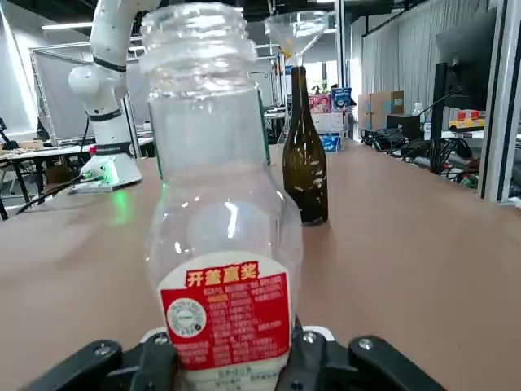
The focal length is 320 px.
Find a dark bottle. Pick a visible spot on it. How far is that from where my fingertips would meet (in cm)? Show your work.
Where the fingertips would meet: at (244, 307), depth ≈ 15.6 cm
Dark bottle: at (304, 170), depth ≈ 58.3 cm
Ahead = object depth − fingertip depth = 58.3 − 15.6 = 42.7 cm
Right of the fingertips ≈ 8.8 cm
Down from the fingertips ≈ -10.3 cm
Straight-line distance = √(ahead² + right² + down²) = √(42.7² + 8.8² + (-10.3)²) = 44.8 cm
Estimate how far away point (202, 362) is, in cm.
10.3
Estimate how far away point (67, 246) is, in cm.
62.3
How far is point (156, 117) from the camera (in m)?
0.103
